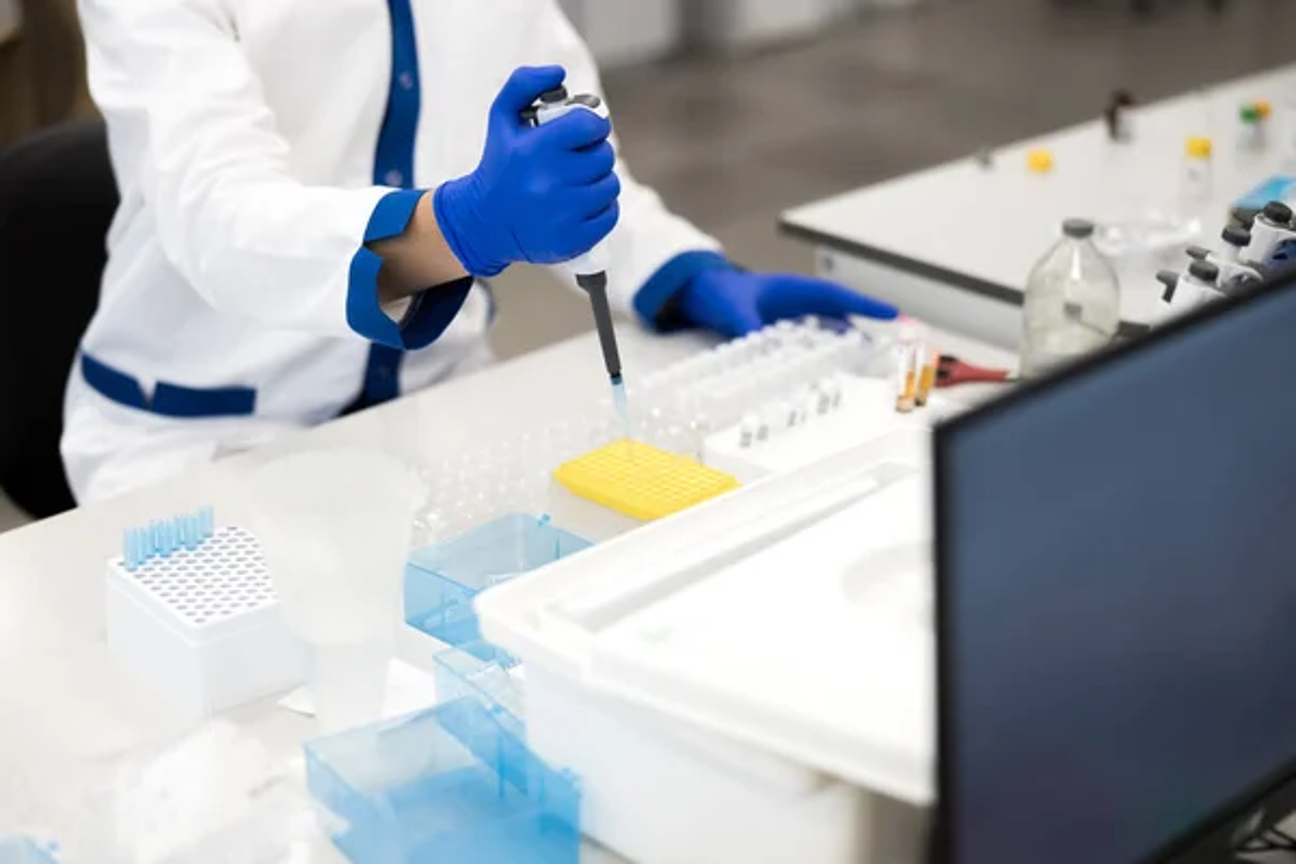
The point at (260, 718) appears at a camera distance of 1.8 m.
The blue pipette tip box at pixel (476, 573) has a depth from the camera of 1.9 m.
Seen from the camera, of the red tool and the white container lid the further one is the red tool.
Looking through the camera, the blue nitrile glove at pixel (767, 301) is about 2.3 m away.
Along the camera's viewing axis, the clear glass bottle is 2.2 m out.
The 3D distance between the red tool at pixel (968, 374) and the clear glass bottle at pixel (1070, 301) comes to 0.1 m.
